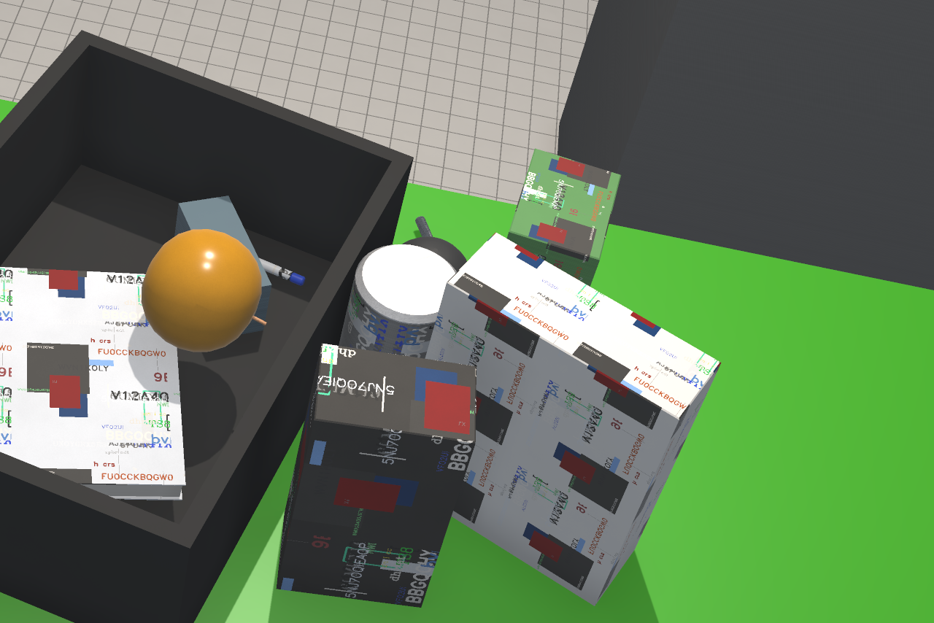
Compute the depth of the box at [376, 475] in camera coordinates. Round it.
About 41 inches.
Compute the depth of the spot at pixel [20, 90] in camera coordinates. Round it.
101 inches, roughly.
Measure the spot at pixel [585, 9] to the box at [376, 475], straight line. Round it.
It's about 81 inches.
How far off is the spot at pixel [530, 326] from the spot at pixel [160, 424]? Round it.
10 inches
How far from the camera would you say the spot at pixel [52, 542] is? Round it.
Looks like 41 inches.
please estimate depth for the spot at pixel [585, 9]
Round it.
Roughly 118 inches.
